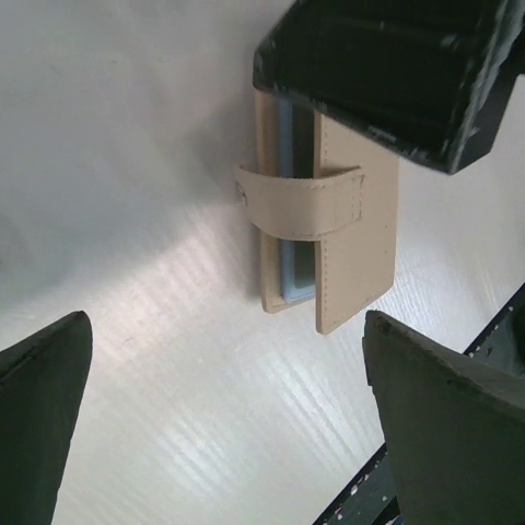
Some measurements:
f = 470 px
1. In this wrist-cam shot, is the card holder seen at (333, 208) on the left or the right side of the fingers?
right
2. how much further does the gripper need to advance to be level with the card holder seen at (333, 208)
42mm
